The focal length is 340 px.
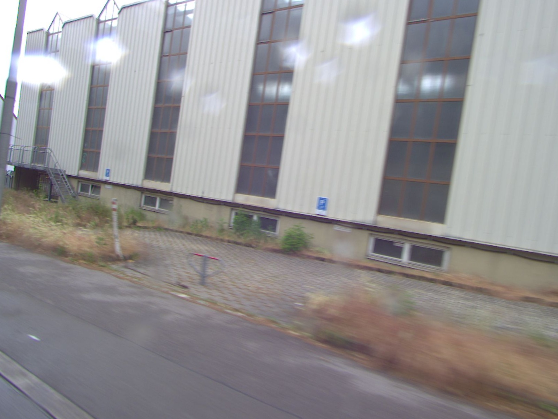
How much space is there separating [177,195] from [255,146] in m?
4.69

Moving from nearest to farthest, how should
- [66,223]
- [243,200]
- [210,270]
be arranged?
[210,270], [66,223], [243,200]

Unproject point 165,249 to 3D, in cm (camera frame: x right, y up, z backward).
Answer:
(-316, -107, -959)

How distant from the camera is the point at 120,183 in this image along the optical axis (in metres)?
18.0

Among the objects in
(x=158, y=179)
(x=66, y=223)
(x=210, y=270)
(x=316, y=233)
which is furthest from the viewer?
(x=158, y=179)

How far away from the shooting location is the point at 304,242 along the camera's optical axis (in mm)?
11768

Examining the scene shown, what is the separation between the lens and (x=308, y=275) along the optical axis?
26.7 ft

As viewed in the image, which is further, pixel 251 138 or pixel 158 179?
pixel 158 179

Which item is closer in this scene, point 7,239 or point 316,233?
point 7,239

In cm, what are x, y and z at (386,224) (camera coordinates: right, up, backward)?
(340, -46, -1080)

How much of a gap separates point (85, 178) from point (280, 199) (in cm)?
1328

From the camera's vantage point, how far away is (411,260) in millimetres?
10582

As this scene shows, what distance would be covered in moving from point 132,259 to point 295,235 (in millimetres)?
5584

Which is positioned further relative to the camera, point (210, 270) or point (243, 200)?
point (243, 200)

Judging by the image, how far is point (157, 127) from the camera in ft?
55.7

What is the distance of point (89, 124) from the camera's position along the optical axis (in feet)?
65.7

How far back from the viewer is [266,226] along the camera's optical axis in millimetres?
13403

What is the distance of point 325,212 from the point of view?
38.9 ft

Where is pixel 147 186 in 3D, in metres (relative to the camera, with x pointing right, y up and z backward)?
(-6.42, 1.05, -16.87)

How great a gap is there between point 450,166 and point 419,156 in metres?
0.92

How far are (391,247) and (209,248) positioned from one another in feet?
18.9

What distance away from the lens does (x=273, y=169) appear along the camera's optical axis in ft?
43.3

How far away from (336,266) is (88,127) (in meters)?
17.2
